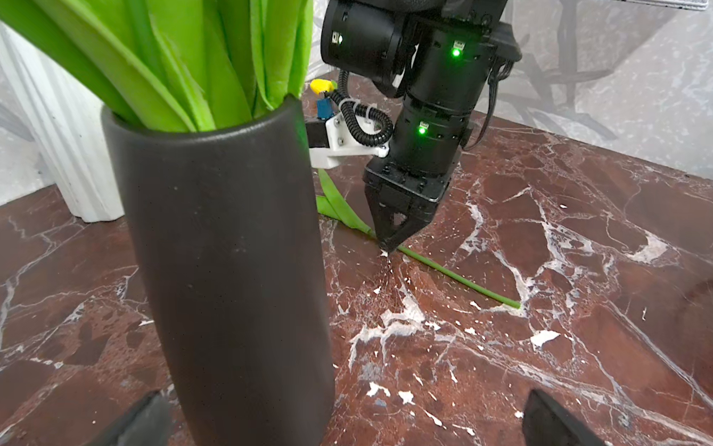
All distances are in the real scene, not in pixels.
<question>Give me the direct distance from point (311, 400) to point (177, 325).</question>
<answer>9.2 cm.</answer>
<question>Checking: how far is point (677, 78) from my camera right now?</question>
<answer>53.0 cm.</answer>
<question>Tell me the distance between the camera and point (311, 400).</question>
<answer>20.3 cm.</answer>
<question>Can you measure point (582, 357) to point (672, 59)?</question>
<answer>47.7 cm.</answer>
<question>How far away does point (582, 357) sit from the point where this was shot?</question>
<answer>30.4 cm.</answer>
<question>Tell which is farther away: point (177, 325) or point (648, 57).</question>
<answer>Point (648, 57).</answer>
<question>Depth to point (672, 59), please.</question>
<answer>52.4 cm.</answer>
